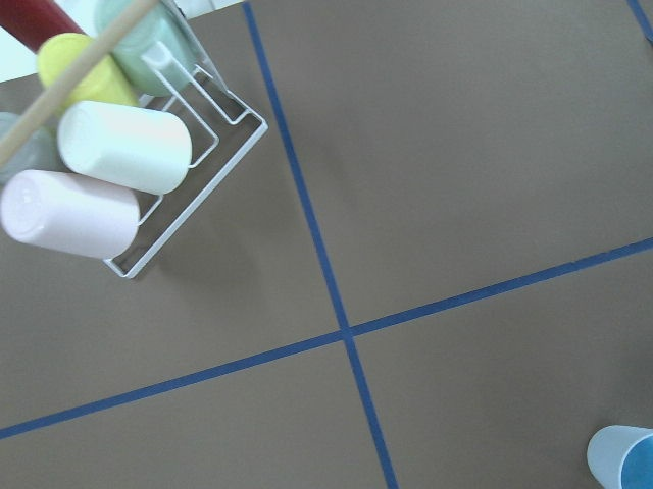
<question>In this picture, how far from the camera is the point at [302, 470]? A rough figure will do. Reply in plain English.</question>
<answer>Along the camera's viewing axis, the point at [302, 470] is 0.45 metres out.</answer>
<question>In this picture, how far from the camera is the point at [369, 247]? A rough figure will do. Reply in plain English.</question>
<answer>Along the camera's viewing axis, the point at [369, 247] is 0.48 metres out.</answer>
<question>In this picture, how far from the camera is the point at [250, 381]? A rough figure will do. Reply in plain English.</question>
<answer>Along the camera's viewing axis, the point at [250, 381] is 0.47 metres out.</answer>
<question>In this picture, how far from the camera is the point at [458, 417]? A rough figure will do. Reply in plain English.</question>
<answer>Along the camera's viewing axis, the point at [458, 417] is 0.45 metres out.</answer>
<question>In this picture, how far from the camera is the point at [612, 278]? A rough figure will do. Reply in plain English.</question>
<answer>Along the camera's viewing axis, the point at [612, 278] is 0.45 metres out.</answer>
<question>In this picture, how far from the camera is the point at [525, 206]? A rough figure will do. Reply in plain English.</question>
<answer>Along the camera's viewing axis, the point at [525, 206] is 0.48 metres out.</answer>
